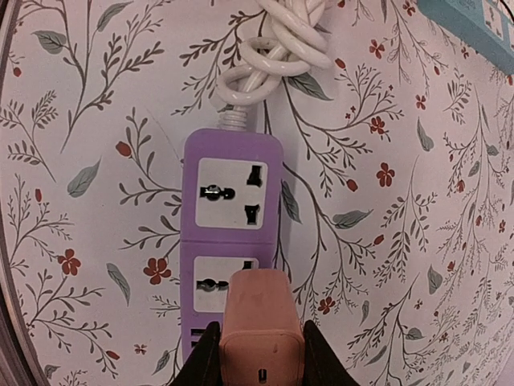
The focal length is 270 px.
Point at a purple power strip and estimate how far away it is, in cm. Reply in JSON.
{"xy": [210, 146], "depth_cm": 12.7}
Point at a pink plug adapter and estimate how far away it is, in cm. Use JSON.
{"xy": [263, 342], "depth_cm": 6.9}
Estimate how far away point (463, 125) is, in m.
0.19
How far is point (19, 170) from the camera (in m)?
0.13
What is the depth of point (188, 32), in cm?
14.5
